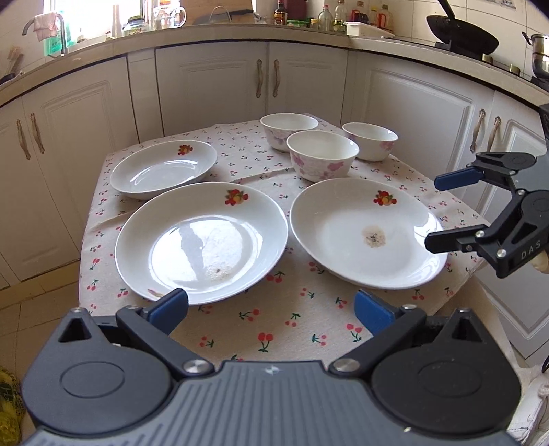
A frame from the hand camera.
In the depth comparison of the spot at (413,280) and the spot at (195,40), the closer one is the spot at (413,280).
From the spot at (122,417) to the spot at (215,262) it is 21.9 cm.
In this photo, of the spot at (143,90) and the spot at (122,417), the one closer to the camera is the spot at (122,417).
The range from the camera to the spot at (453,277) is 23.3 cm.
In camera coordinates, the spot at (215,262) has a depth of 25.1 cm.
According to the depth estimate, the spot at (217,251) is 26.5 cm from the camera.
